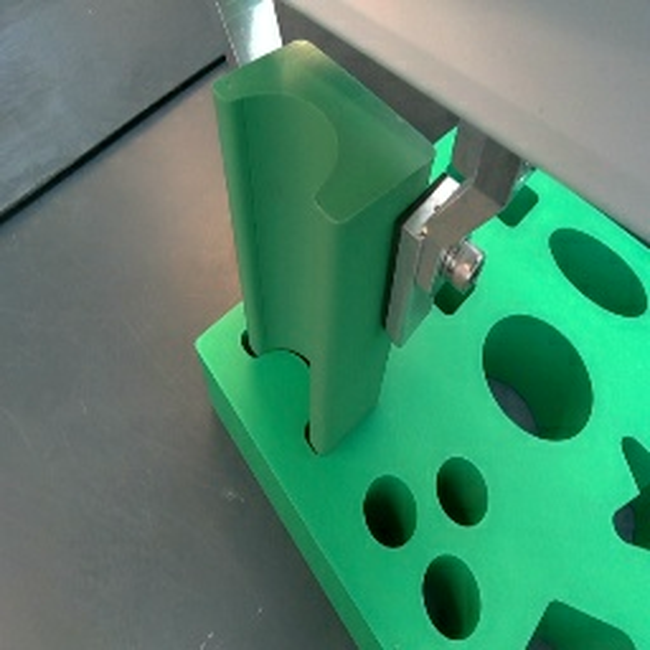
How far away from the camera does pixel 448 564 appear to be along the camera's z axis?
0.16 meters

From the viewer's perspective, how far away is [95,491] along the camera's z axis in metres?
0.21

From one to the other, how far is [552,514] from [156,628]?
17.8 centimetres

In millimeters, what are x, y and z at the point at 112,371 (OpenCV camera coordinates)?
(-123, 21, 237)

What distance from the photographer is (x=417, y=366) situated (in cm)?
19.0

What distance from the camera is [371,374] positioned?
161mm

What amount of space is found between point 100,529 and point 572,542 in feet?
0.71

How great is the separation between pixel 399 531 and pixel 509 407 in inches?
3.91

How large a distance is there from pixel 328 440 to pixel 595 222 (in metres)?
0.20

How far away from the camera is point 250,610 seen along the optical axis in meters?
0.19

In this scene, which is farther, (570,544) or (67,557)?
(67,557)

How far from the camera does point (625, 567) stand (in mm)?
154

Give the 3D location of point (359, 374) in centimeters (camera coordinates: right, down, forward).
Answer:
(1.6, 1.4, 15.2)

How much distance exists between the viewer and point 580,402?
19.5 centimetres

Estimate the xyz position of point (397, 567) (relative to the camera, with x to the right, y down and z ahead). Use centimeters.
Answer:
(3.0, 7.0, 15.1)

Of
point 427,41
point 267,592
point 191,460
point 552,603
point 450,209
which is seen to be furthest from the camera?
point 191,460

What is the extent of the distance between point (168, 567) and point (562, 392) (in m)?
0.21

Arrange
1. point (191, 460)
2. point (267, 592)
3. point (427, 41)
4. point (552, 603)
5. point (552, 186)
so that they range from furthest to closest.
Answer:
point (552, 186) > point (191, 460) > point (267, 592) > point (552, 603) > point (427, 41)

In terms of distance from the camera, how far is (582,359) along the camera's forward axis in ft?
0.64

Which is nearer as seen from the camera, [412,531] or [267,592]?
[412,531]

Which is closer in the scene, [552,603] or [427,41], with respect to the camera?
[427,41]

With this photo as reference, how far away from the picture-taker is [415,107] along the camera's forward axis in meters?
0.34

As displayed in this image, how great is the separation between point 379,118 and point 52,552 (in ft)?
0.69
